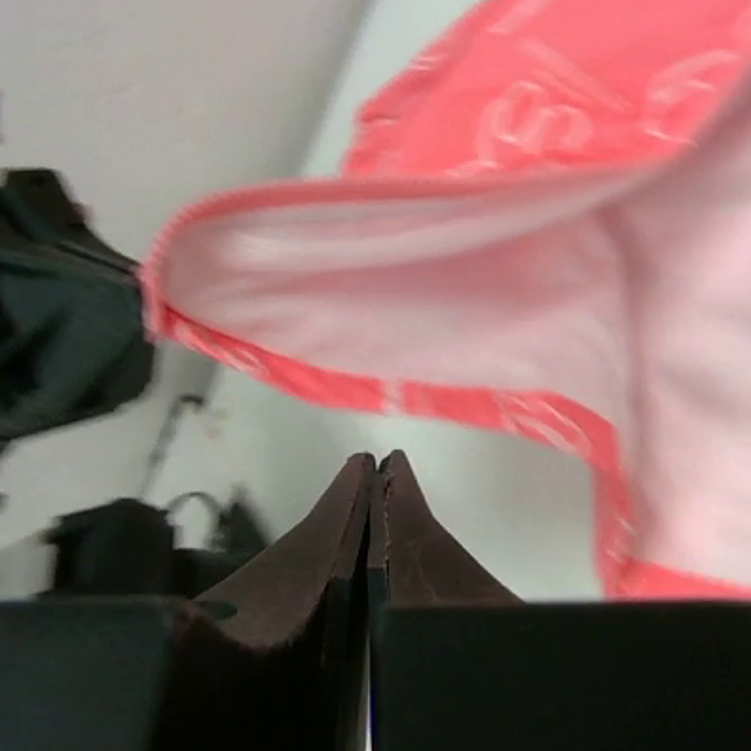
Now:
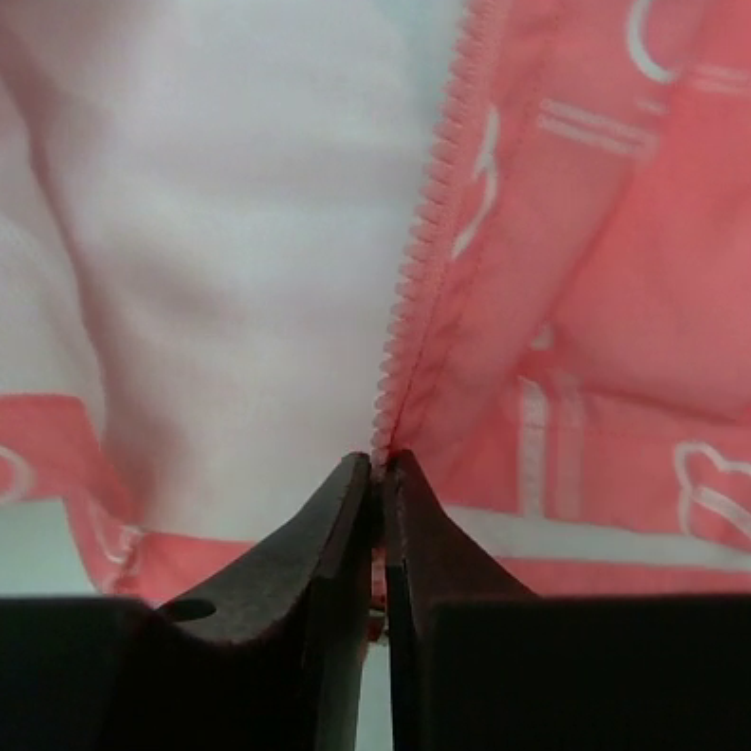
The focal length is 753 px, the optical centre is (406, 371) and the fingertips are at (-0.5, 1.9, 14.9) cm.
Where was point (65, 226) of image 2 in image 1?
[639, 342]
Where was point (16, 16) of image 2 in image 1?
[640, 219]
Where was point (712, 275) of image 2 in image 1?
out of view
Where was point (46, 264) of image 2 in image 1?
[617, 362]
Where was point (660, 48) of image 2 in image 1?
out of view
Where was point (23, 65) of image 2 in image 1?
[638, 247]
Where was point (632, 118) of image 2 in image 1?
out of view
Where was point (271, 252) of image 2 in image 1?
out of view
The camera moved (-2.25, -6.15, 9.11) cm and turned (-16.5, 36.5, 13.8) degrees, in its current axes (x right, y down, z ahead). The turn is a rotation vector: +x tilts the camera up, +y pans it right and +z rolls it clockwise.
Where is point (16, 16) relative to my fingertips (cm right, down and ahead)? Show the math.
Match in image 1: (640, 219)
Lens distortion: too large to triangulate
Depth by eye ~ 20.0 cm
Right of the camera ~ -10.5 cm
Down from the camera ~ -9.6 cm
Offset = (right, down, depth) - fingertips = (-10.5, -9.6, 20.0) - (-0.5, 1.9, 14.9) = (-10.0, -11.5, 5.1) cm
Would closing now pinch that exact spot? no
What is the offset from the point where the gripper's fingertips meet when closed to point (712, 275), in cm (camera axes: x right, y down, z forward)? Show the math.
Match in image 1: out of view, so can't triangulate
Depth by eye ~ 15.6 cm
Right of the camera = (x - centre x) * depth / focal length = (712 - 406) * 15.6 / 753 = 6.3 cm
Down from the camera = (y - centre y) * depth / focal length = (275 - 371) * 15.6 / 753 = -2.0 cm
Offset = (right, down, depth) - fingertips = (6.3, -2.0, 15.6) - (-0.5, 1.9, 14.9) = (6.8, -3.9, 0.7) cm
Would closing now pinch that exact spot? no
